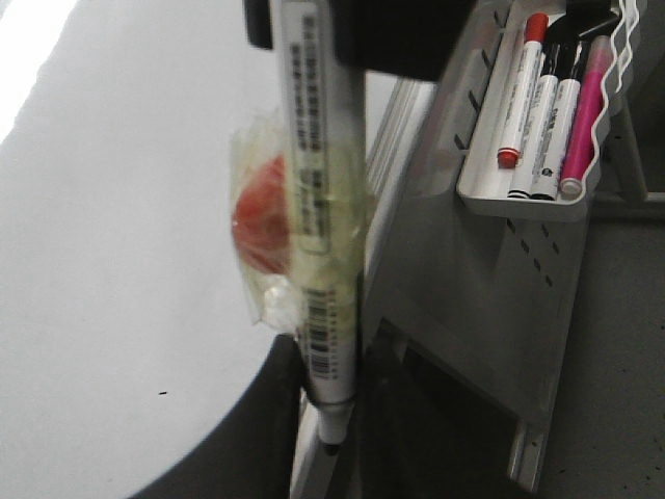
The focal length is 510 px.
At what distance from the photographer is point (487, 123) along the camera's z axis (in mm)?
397

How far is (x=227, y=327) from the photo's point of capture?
0.654ft

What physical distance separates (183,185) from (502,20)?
332 millimetres

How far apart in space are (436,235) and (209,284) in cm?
19.3

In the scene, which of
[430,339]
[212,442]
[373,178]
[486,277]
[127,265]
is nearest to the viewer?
[212,442]

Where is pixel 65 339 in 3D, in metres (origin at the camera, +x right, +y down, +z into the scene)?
(-0.096, 0.040, 0.185)

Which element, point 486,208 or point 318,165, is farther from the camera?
point 486,208

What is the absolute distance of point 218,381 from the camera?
7.63 inches

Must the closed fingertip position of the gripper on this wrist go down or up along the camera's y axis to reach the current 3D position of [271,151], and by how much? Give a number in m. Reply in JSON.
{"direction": "up", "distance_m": 0.048}

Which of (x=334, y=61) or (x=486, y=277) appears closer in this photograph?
(x=334, y=61)

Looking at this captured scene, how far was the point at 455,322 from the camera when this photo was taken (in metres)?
0.383

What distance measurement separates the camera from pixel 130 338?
0.190m

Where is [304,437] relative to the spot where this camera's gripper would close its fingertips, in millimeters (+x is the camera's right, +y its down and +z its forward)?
(-10, 45, 77)

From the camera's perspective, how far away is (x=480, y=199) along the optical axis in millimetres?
362

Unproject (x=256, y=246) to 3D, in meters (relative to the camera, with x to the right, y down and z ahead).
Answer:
(-0.016, 0.004, 0.105)

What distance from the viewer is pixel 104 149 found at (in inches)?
8.14

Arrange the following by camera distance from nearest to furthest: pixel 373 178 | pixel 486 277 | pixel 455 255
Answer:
pixel 373 178, pixel 455 255, pixel 486 277

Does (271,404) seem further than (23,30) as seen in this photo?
No

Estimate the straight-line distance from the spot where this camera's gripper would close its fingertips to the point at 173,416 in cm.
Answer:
9.7

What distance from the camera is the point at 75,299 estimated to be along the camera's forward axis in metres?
0.190

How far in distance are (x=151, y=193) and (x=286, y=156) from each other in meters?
0.132

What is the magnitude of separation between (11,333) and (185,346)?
5.9cm

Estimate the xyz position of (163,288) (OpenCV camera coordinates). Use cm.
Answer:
(-6.5, 2.3, 19.8)

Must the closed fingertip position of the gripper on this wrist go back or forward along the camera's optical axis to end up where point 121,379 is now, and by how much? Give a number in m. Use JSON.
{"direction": "forward", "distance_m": 0.070}

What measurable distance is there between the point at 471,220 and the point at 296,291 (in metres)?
0.315

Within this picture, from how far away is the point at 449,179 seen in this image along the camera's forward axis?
0.363m

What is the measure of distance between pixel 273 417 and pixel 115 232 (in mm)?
144
